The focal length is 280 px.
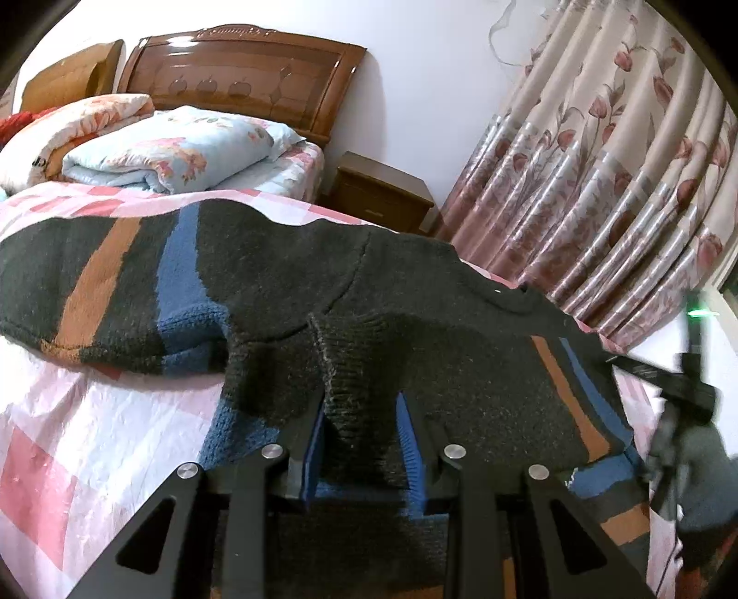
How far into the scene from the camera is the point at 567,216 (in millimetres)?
606

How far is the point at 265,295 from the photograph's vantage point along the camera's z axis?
16.2 cm

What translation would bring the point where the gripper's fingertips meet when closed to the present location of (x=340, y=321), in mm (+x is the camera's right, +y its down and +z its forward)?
(-12, -34, 13)

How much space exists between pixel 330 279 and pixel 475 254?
1.042 meters

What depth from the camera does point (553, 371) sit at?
21.4 cm

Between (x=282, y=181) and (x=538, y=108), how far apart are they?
3.469 feet

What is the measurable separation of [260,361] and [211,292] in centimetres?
5.5

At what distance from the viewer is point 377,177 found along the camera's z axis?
3.853 feet

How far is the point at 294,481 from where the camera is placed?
66 millimetres

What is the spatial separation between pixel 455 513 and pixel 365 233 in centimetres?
22.6

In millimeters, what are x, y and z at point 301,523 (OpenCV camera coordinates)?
(-25, 83, 91)

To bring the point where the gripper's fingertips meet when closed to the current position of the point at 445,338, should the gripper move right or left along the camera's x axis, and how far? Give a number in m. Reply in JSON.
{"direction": "right", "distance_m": 0.054}

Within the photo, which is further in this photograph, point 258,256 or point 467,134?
point 467,134

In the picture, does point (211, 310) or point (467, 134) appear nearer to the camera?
point (211, 310)

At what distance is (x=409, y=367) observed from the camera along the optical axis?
0.494ft

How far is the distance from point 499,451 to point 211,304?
178mm

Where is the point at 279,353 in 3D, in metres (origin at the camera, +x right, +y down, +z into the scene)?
(-0.042, 0.017, 0.138)

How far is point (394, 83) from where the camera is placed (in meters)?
1.064

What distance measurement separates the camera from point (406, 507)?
4.28 inches

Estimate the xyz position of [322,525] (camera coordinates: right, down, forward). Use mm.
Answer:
(-17, 85, 93)

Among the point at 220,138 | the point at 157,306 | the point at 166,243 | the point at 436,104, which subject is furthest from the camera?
the point at 436,104

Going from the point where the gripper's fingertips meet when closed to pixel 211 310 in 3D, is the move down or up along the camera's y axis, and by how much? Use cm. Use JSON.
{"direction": "up", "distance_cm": 4.0}

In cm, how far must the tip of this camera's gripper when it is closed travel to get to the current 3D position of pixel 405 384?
2.5

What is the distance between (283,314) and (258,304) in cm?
1.6

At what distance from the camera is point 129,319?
0.115m

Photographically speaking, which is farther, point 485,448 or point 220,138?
point 220,138

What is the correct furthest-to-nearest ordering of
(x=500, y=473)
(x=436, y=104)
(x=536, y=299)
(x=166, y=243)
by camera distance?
(x=436, y=104), (x=536, y=299), (x=166, y=243), (x=500, y=473)
